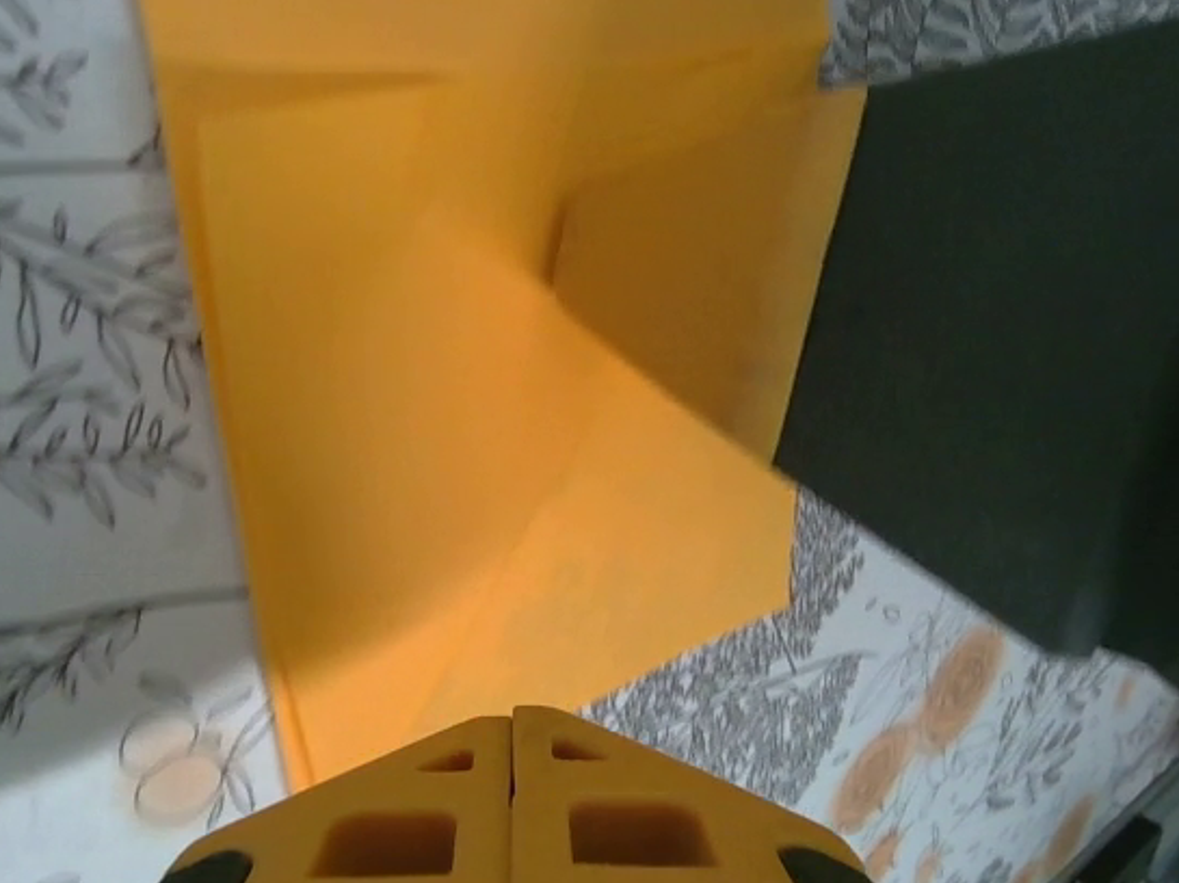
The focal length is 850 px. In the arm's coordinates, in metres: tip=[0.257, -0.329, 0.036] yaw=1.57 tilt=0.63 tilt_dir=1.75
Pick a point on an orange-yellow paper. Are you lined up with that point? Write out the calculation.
Orange-yellow paper: at (492, 524)
Spot straight below the gripper: (398, 649)
Error right in the picture ≈ 0.015 m
Error up in the picture ≈ 0.014 m
Picture right, in the arm's axes = (cos(yaw), sin(yaw)) = (cos(1.57), sin(1.57)) = (0.001, 1.000)
Picture up, in the arm's axes = (-sin(yaw), cos(yaw)) = (-1.000, 0.001)
Move = error right × picture right + error up × picture up = 0.015 × (0.001, 1.000) + 0.014 × (-1.000, 0.001) = (-0.014, 0.015) m
Target = tip + move = (0.257, -0.329) + (-0.014, 0.015) = (0.243, -0.314) m
Distance to move = √((-0.014)² + 0.015²) = 0.021 m
Lined up (within 0.02 m)? 0.021 ≥ 0.02, so no
